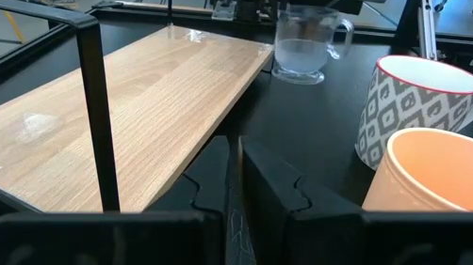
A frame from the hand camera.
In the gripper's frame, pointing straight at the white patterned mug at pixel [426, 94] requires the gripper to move down.
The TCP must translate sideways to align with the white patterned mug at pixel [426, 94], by 17.0 cm to the right.
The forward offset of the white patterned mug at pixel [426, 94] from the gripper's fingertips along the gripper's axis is 13.8 cm.
